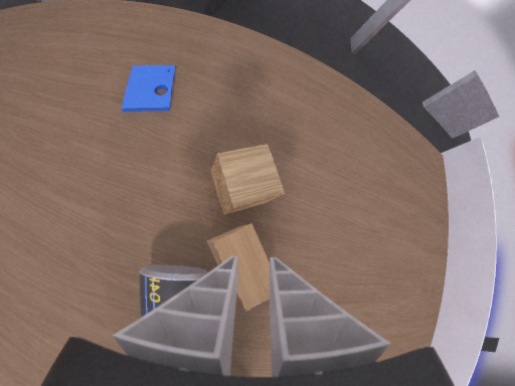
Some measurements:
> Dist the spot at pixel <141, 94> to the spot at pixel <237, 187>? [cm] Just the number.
19.8
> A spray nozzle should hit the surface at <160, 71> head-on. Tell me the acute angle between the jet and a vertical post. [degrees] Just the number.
0
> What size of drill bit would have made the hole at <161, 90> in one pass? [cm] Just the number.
2.0
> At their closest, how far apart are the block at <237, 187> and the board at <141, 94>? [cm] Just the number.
10.7
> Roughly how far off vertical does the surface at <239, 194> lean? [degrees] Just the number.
90
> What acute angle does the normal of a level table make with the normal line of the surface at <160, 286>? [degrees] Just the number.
18
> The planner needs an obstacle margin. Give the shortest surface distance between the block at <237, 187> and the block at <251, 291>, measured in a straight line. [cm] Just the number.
1.9
